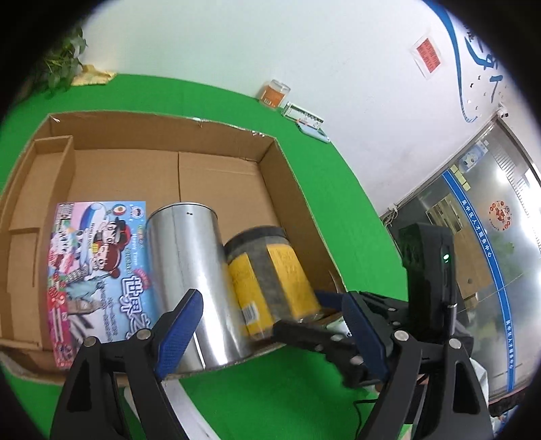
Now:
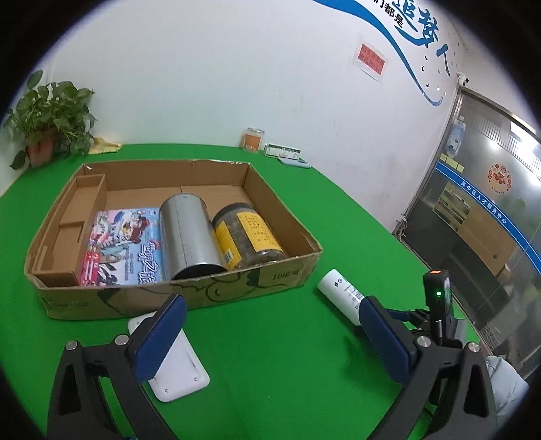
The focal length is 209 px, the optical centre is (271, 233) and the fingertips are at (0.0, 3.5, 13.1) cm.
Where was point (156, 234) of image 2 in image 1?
[142, 258]
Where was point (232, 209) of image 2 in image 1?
[259, 237]
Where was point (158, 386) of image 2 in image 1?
out of view
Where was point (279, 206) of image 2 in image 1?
[308, 219]
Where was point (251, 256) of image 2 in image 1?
[289, 320]
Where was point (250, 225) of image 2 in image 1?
[286, 269]
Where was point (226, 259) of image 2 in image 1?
[244, 316]
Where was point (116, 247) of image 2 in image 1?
[87, 284]
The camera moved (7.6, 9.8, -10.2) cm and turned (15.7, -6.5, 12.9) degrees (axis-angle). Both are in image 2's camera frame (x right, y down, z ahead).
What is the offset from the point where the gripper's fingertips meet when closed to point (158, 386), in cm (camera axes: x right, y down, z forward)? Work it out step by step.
Match in image 1: out of view, so can't triangulate
Estimated depth ≈ 13.7 cm
Right of the camera ≈ -10.9 cm
Down from the camera ≈ 14.5 cm
Offset = (right, down, depth) - fingertips = (-10.9, 14.5, 13.7) - (0.0, 3.5, 13.1) = (-10.9, 11.0, 0.6) cm
If I closed now, would that point be between the fingertips? no
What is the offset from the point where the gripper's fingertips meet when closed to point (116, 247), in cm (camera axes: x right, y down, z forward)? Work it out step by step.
Match in image 1: (87, 284)
Lens distortion: too large to triangulate
Estimated depth ≈ 22.7 cm
Right of the camera ≈ -21.2 cm
Down from the camera ≈ 1.9 cm
Offset = (right, down, depth) - fingertips = (-21.2, 1.9, 22.7) - (0.0, 3.5, 13.1) = (-21.2, -1.6, 9.6) cm
If I closed now, would that point be between the fingertips? no
